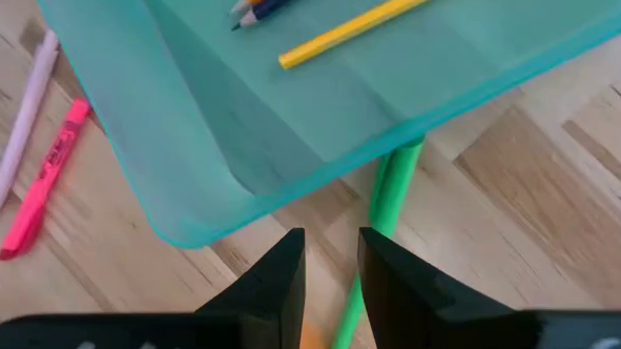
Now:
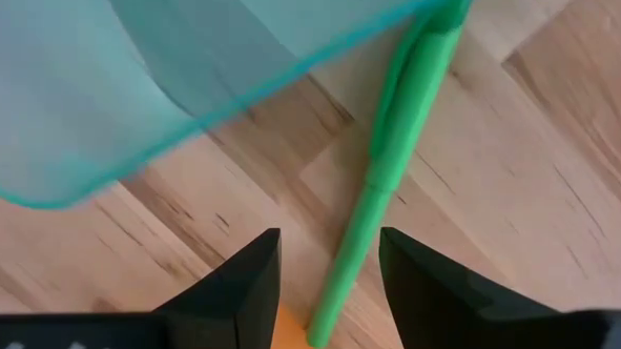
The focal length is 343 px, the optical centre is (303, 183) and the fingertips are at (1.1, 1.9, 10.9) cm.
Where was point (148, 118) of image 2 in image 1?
[228, 197]
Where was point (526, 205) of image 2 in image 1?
[481, 256]
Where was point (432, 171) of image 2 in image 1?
[413, 231]
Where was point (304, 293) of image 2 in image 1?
[328, 323]
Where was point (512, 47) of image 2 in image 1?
[458, 153]
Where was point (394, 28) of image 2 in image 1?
[384, 153]
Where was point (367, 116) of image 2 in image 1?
[368, 194]
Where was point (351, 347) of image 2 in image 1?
out of view
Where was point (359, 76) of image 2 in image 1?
[363, 170]
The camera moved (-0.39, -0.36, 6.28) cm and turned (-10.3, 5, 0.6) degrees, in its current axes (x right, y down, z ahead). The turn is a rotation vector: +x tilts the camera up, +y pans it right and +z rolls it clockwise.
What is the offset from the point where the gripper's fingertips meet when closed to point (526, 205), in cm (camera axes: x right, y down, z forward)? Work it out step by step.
In image 1: (481, 256)
Lens distortion: small
With the camera's turn undone = (481, 256) rotated by (10.3, -5, -0.6) degrees = (442, 190)
Disparity in x = 442 - 526 = -84 px
Pixels from centre = 442 - 303 = 139 px
Depth = (focal length × move right - pixels from centre × move ahead) / disparity = (343 × (-0.39) - 139 × 6.28) / (-84) = (-133.77 - 872.92) / (-84) = -1006.69 / (-84) = 12.0 cm
Right of the camera = (x - centre x) × depth / focal length = (526 - 303) × 12.0 / 343 = 7.8 cm
Down from the camera = (y - centre y) × depth / focal length = (205 - 183) × 12.0 / 343 = 0.8 cm
Offset = (right, down, depth) - fingertips = (7.8, 0.8, 12.0) - (1.1, 1.9, 10.9) = (6.7, -1.1, 1.1) cm
Would the fingertips close on that exact spot? no
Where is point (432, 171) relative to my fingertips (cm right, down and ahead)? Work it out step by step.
In image 1: (413, 231)
Lens distortion: small
With the camera's turn undone = (413, 231) rotated by (10.3, -5, -0.6) degrees = (380, 168)
Disparity in x = 380 - 432 = -52 px
Pixels from centre = 380 - 303 = 77 px
Depth = (focal length × move right - pixels from centre × move ahead) / disparity = (343 × (-0.39) - 77 × 6.28) / (-52) = (-133.77 - 483.56) / (-52) = -617.33 / (-52) = 11.9 cm
Right of the camera = (x - centre x) × depth / focal length = (432 - 303) × 11.9 / 343 = 4.5 cm
Down from the camera = (y - centre y) × depth / focal length = (171 - 183) × 11.9 / 343 = -0.4 cm
Offset = (right, down, depth) - fingertips = (4.5, -0.4, 11.9) - (1.1, 1.9, 10.9) = (3.4, -2.3, 1.0) cm
Would the fingertips close on that exact spot? no
